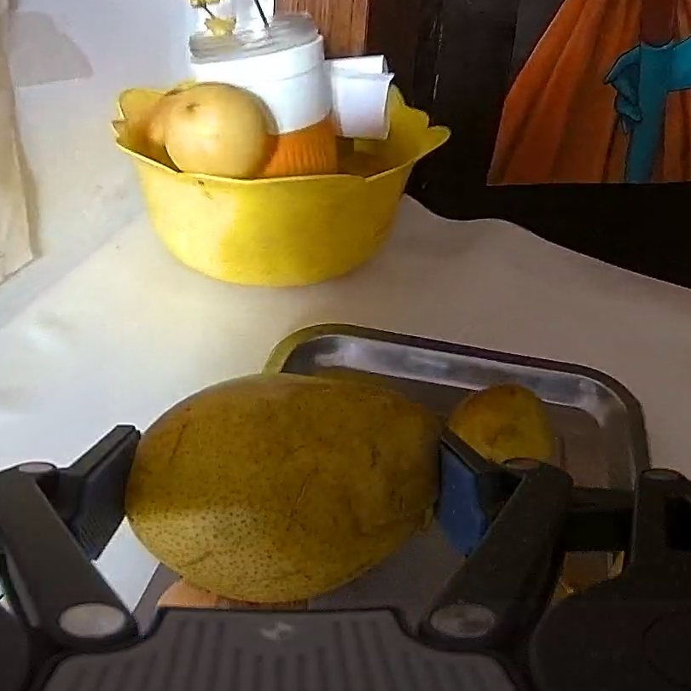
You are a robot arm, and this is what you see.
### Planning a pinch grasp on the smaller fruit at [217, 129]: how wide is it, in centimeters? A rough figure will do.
6 centimeters wide.

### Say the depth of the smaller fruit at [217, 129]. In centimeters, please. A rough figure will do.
Close to 31 centimeters.

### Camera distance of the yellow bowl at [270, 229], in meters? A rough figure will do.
0.35 meters or so.

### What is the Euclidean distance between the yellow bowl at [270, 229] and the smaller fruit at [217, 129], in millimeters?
It comes to 70 millimeters.

